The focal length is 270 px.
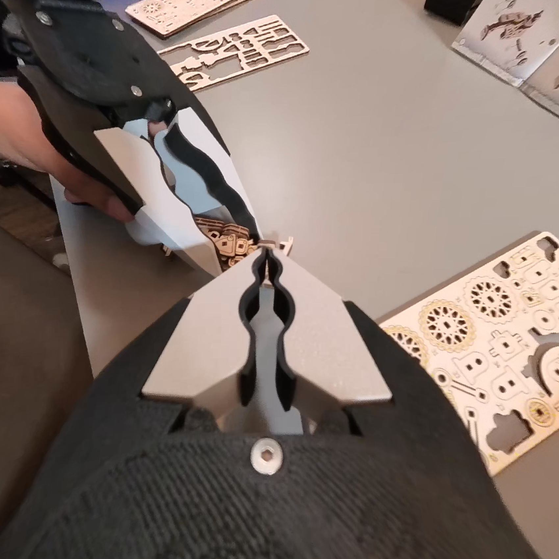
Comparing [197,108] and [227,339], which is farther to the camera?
[197,108]

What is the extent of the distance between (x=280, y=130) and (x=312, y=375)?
24.7 cm

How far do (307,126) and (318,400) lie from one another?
10.04 inches

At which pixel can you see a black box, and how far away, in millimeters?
(452, 1), 300 millimeters

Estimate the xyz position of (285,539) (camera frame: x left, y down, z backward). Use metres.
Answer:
(-0.001, 0.040, -0.042)

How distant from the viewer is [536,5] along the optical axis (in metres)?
0.238

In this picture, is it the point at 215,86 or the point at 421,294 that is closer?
the point at 421,294

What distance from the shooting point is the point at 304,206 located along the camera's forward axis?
0.710 feet

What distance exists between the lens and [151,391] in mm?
65

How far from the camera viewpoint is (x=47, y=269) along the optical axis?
21.0 cm

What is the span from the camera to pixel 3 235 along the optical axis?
216 millimetres

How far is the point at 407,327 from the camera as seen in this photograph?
0.176m

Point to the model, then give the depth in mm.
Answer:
(226, 244), 173 mm

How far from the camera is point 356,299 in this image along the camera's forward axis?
186 mm

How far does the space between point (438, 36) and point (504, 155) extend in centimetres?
18.3

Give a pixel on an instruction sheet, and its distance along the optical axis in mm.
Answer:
[534,25], 242 mm

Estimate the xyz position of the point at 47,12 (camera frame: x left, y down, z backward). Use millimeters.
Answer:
(109, -125, -116)

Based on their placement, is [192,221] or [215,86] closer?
[192,221]

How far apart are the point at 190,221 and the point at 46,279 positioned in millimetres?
148

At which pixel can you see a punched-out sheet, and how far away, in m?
(236, 55), 0.296 m

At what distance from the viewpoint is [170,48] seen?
0.989ft
